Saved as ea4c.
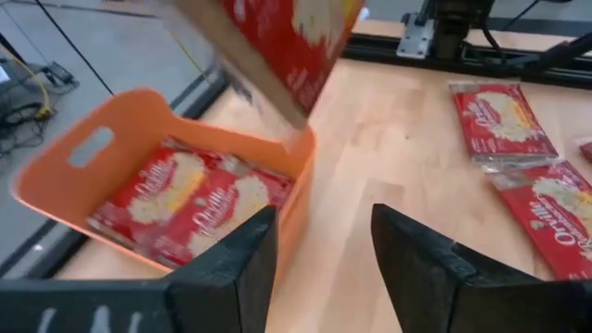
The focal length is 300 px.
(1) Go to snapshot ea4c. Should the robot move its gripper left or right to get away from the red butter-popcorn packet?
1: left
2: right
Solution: 1
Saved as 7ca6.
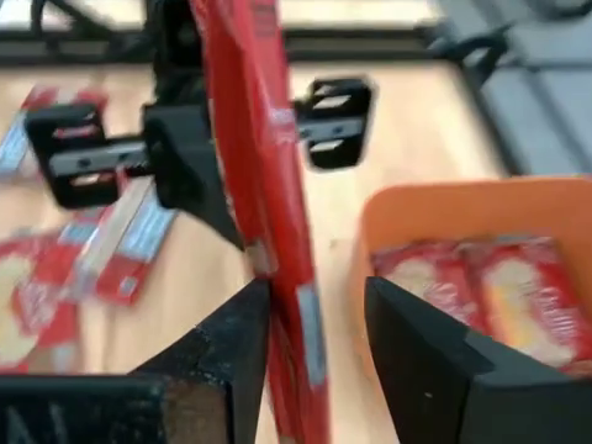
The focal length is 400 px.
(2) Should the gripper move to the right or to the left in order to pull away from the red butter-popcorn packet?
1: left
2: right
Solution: 2
